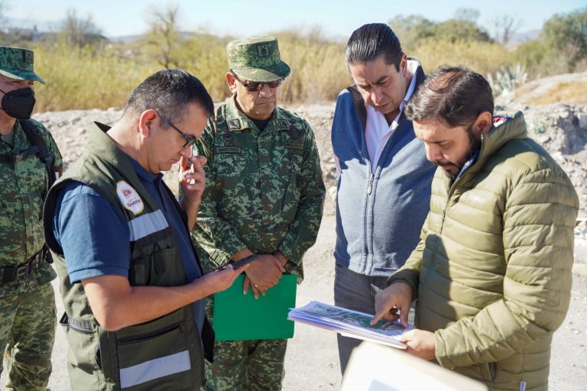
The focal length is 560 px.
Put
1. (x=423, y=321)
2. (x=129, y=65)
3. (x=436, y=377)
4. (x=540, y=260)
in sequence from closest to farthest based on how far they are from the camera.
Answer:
1. (x=436, y=377)
2. (x=540, y=260)
3. (x=423, y=321)
4. (x=129, y=65)

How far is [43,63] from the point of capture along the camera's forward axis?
12820 mm

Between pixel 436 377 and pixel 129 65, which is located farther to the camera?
pixel 129 65

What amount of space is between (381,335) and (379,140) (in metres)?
1.24

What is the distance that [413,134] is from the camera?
2.89 meters

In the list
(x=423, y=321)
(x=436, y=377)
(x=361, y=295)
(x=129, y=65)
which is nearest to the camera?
(x=436, y=377)

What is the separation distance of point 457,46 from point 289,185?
58.5 feet

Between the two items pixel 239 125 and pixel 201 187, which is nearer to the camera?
pixel 201 187

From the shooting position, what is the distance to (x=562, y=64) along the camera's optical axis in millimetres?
20984

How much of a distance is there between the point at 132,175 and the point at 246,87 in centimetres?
126

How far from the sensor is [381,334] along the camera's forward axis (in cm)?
209

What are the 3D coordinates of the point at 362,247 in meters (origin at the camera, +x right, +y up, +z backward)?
(0.37, -0.28, -3.00)

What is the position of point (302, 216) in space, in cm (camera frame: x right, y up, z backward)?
(5, -12, -329)

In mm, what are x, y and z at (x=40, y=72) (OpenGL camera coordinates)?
(-5561, 2692, -12391)

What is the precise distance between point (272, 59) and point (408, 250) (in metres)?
1.30

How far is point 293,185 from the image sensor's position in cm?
325

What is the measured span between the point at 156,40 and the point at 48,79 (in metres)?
11.7

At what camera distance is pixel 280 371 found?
10.9 feet

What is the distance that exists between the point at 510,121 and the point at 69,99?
1233 cm

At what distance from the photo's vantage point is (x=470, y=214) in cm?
200

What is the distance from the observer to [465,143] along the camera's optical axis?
79.3 inches

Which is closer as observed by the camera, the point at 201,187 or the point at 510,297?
the point at 510,297

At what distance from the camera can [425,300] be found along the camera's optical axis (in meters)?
2.23
